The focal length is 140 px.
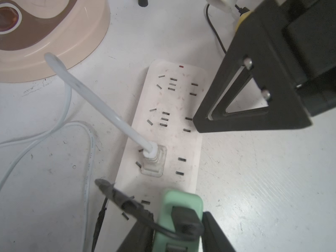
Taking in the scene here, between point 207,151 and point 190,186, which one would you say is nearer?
point 190,186

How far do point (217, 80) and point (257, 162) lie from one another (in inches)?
4.73

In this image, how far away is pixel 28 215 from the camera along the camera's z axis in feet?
0.441

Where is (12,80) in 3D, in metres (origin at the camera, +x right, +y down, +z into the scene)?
(-0.201, -0.056, 0.173)

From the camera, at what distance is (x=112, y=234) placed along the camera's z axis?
0.121 metres

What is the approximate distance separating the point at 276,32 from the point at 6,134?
26.2 centimetres

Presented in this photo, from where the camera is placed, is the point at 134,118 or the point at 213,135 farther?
the point at 213,135

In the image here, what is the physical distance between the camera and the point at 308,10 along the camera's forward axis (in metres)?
0.067

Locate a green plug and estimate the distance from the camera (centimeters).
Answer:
(181, 199), 7.8 centimeters

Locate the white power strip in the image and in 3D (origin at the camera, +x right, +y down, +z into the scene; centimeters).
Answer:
(167, 133), at (-0.1, 0.7, 14.3)

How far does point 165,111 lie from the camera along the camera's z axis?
15.0 centimetres

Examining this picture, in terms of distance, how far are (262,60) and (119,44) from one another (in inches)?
7.67

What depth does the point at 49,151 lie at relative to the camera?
6.08 inches

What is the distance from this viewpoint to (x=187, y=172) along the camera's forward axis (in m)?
0.135

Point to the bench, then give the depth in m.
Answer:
[261, 185], 0.165 m

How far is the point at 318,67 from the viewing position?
6.8 centimetres

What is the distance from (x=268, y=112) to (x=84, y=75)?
0.678 ft

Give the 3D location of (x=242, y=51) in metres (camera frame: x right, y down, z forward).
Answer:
(0.045, -0.042, 0.088)

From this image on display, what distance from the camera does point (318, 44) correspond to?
67 mm
